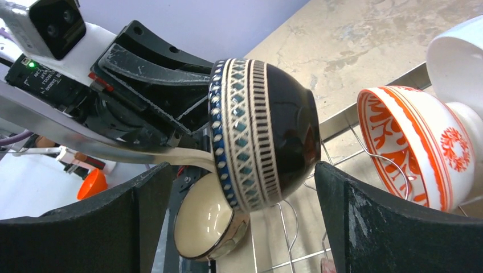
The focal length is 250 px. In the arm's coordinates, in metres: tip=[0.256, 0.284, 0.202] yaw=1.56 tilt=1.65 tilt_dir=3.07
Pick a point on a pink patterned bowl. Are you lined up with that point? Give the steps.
Pink patterned bowl: pixel (414, 133)
Going straight down, the gripper lands at: (243, 165)
Gap right in the picture ~ 0.088 m
Gap up in the picture ~ 0.007 m
Picture right, in the arm's axes = (cos(yaw), sin(yaw)) = (cos(1.56), sin(1.56)) = (0.011, 1.000)
Picture up, in the arm's axes = (-sin(yaw), cos(yaw)) = (-1.000, 0.011)
Move = gap right * picture right + gap up * picture up = 0.088 * (0.011, 1.000) + 0.007 * (-1.000, 0.011) = (-0.006, 0.088) m
Target = tip + move = (0.256, 0.284) + (-0.006, 0.088) = (0.250, 0.372) m
Length of the move = sqrt((-0.006)**2 + 0.088**2) = 0.088 m
Lined up (within 0.02 m)? 0.088 >= 0.02, so no
